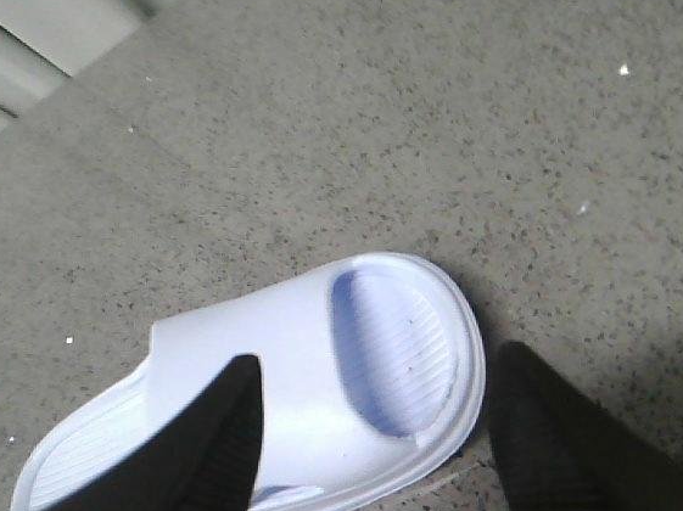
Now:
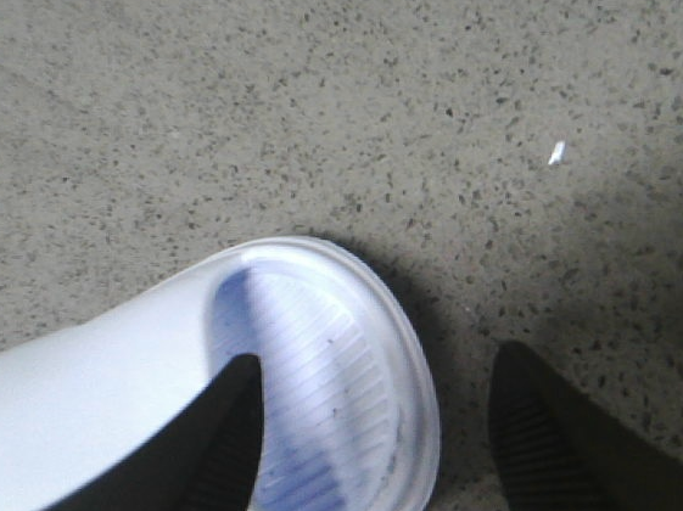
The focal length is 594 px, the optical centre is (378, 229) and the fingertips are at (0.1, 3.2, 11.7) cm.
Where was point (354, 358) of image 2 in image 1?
[426, 331]
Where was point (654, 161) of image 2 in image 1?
[651, 214]
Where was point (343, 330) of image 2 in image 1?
[421, 312]
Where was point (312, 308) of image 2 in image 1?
[400, 299]
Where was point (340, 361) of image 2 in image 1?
[416, 334]
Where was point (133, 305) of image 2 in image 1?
[271, 290]
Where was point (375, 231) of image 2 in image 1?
[447, 256]
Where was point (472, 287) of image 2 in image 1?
[515, 295]
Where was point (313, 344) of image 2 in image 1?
[398, 324]
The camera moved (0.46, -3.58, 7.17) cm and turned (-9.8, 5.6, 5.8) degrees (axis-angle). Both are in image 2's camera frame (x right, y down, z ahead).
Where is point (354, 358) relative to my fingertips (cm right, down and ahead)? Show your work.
In image 1: (426, 331)
Lens distortion: small
Corrected for the turn = (426, 331) rotated by (9.8, -5.6, -5.8) degrees = (372, 226)
Parallax in y = 226 − 358 = -132 px
Pixels from centre = 226 − 229 = -3 px
Depth = (focal length × move down − pixels from centre × move ahead) ÷ parallax = (594 × (-3.58) − (-3) × 7.17) ÷ (-132) = (-2126.52 − (-21.51)) ÷ (-132) = -2105.01 ÷ (-132) = 15.9 cm
Right of the camera = (x − centre x) × depth ÷ focal length = (354 − 378) × 15.9 ÷ 594 = -0.6 cm
Down from the camera = (y − centre y) × depth ÷ focal length = (358 − 229) × 15.9 ÷ 594 = 3.5 cm
Offset = (right, down, depth) − fingertips = (-0.6, 3.5, 15.9) − (0.1, 3.2, 11.7) = (-0.7, 0.3, 4.2) cm
Would the fingertips close on that exact spot? no
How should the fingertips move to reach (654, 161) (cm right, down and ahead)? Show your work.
In image 1: (651, 214)
Lens distortion: small
Corrected for the turn = (651, 214) rotated by (9.8, -5.6, -5.8) degrees = (581, 89)
Parallax in x = 581 − 654 = -73 px
Pixels from centre = 581 − 378 = 203 px
Depth = (focal length × move right − pixels from centre × move ahead) ÷ parallax = (594 × 0.46 − 203 × 7.17) ÷ (-73) = (273.24 − 1455.51) ÷ (-73) = -1182.27 ÷ (-73) = 16.2 cm
Right of the camera = (x − centre x) × depth ÷ focal length = (654 − 378) × 16.2 ÷ 594 = 7.5 cm
Down from the camera = (y − centre y) × depth ÷ focal length = (161 − 229) × 16.2 ÷ 594 = -1.9 cm
Offset = (right, down, depth) − fingertips = (7.5, -1.9, 16.2) − (0.1, 3.2, 11.7) = (7.4, -5.1, 4.5) cm
Would the fingertips close on that exact spot? no
